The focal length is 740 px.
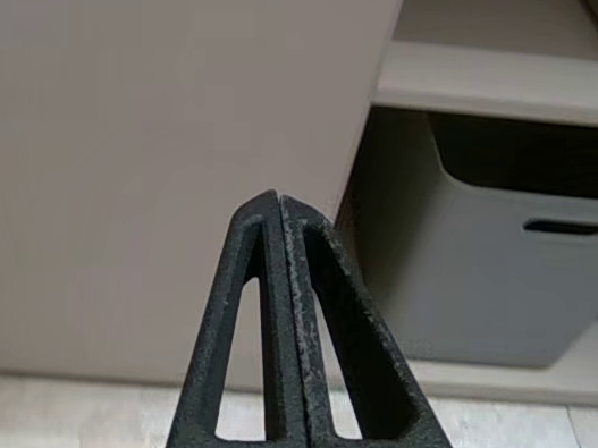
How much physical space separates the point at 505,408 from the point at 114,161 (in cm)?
58.4

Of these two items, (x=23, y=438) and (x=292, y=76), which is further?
(x=23, y=438)

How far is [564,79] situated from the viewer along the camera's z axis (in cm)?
62.4

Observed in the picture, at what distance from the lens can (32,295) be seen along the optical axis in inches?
27.76

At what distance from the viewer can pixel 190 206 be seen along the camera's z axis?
2.052 ft

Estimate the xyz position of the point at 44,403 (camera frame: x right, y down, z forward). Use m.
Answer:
(-0.290, 0.204, 0.803)

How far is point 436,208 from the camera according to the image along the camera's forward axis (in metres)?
0.701

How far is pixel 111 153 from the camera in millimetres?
578

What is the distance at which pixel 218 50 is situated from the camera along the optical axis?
517mm

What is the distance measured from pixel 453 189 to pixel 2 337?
19.05 inches

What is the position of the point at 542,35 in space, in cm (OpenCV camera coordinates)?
(20.6, -16.1, 66.6)

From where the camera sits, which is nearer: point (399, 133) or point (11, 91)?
point (11, 91)

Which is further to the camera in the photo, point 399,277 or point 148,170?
point 399,277

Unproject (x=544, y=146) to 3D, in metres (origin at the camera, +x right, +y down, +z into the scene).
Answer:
(0.298, -0.095, 0.957)

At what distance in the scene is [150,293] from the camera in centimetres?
71.0

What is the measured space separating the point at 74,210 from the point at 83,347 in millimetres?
217

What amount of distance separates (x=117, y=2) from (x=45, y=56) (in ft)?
0.229

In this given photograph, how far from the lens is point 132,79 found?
0.529 m

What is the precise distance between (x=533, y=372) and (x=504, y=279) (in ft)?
0.677

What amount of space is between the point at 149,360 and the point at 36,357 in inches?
4.95

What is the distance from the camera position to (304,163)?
0.599m
